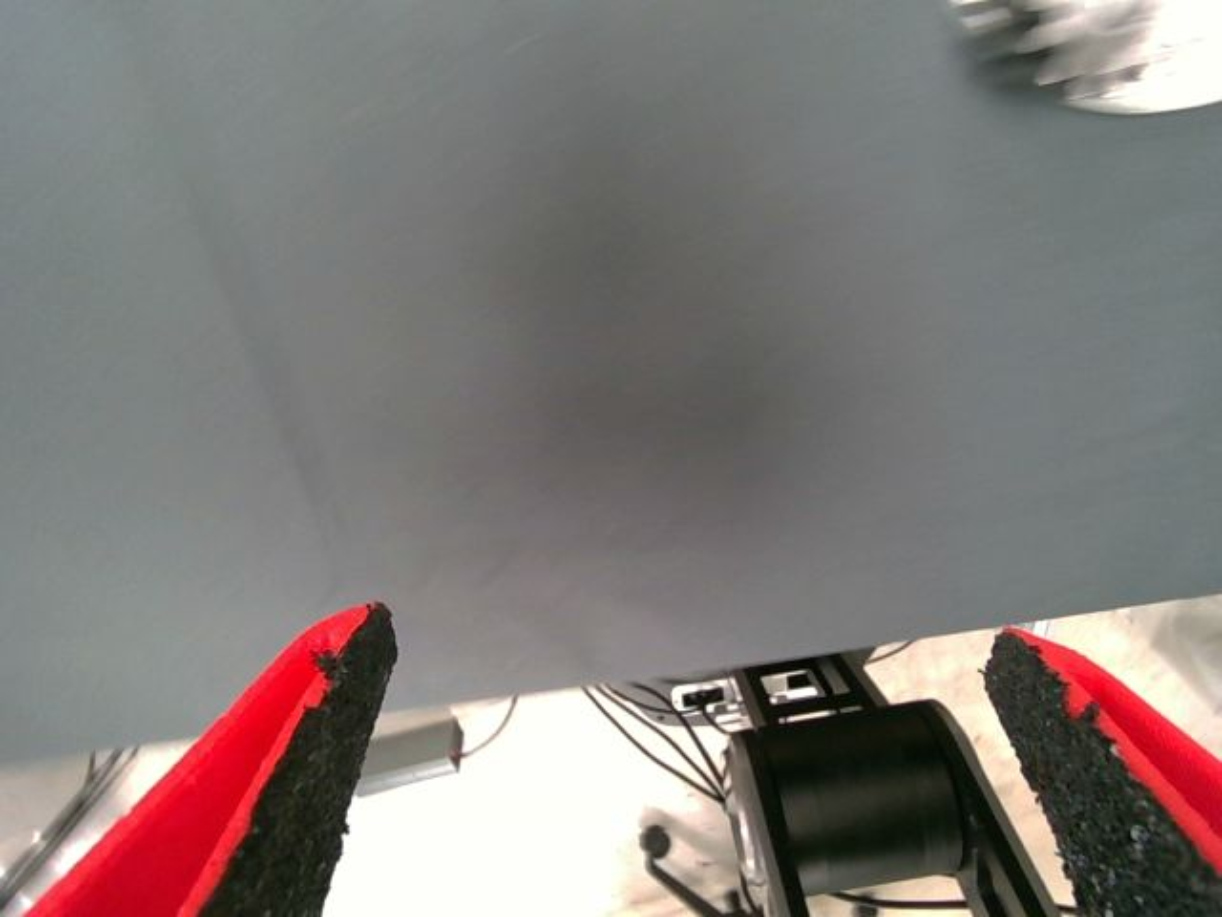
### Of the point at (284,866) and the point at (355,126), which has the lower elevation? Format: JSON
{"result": "point at (355,126)"}

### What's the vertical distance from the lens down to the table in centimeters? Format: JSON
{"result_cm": 20.1}

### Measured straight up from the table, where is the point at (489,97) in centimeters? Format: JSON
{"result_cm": 0.0}

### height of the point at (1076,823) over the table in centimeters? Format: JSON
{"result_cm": 15.4}

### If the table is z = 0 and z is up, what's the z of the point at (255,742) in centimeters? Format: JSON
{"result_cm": 14.9}

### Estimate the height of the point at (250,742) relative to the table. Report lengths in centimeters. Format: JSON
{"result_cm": 14.9}

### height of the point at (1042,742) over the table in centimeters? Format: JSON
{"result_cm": 14.6}

